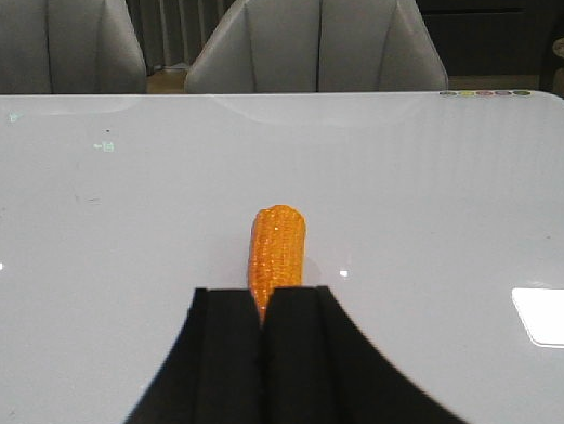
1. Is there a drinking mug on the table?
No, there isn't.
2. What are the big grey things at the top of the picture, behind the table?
Grey chair backs
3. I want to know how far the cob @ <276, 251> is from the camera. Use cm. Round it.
It's roughly 40 centimetres from the lens.
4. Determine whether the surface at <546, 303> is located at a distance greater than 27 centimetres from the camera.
yes
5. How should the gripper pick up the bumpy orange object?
Close the jaws gently across its narrow sides, around the middle, and lift it straight up.
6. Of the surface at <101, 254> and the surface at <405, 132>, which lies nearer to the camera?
The surface at <101, 254> sits closer.
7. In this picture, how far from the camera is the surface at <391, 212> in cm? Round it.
Looks like 53 centimetres.
